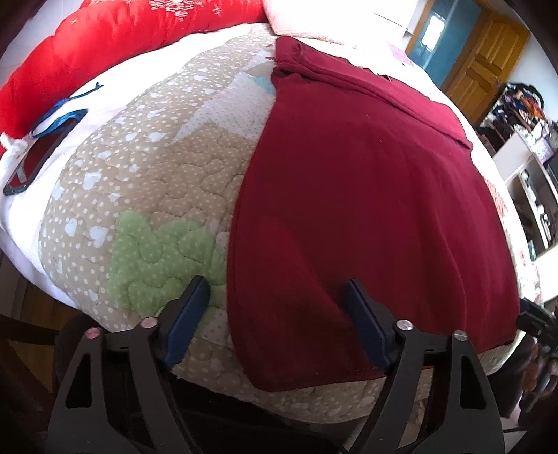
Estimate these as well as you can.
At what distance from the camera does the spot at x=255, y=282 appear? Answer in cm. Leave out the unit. 10.8
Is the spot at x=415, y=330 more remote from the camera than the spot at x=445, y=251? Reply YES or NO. NO.
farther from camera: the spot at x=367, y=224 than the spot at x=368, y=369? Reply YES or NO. YES.
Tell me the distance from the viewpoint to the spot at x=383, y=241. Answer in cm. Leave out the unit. 13.2
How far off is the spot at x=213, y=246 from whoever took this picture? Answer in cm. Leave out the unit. 12.2
